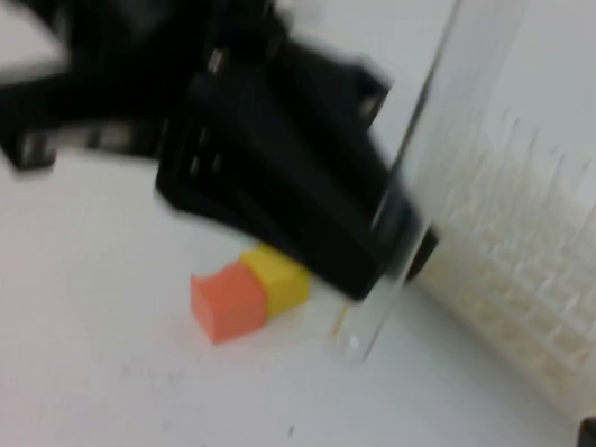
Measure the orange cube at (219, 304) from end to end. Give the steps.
True size ≈ 4.6 cm
Opposite edges: (194, 313), (262, 290)
Apparent size = √((262 − 194)² + (313 − 290)²) = 72 px
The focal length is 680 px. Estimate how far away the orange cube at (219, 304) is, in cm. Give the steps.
Distance from the camera = focal length × true size / apparent size = 680 × 4.6 / 72 = 43.4 cm
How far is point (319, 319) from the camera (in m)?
0.448
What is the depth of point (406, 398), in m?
0.415
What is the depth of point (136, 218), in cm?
49.2
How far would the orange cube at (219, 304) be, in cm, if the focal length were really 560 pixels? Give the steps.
Distance from the camera = focal length × true size / apparent size = 560 × 4.6 / 72 = 35.8 cm
